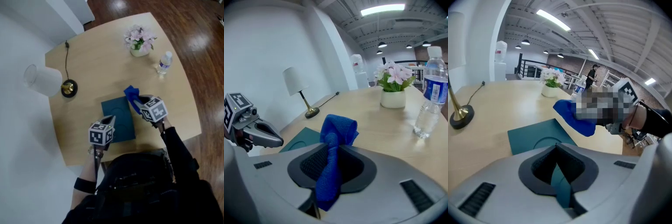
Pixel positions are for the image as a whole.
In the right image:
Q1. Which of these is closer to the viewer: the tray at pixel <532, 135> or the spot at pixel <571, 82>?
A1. The tray at pixel <532, 135>

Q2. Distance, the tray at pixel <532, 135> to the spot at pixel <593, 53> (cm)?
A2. Around 458 centimetres

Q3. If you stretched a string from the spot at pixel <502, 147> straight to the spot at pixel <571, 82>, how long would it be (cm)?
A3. Around 393 centimetres

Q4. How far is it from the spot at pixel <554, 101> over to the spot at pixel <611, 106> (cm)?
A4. Around 37 centimetres

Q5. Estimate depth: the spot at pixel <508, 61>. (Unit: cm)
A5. Around 305 centimetres

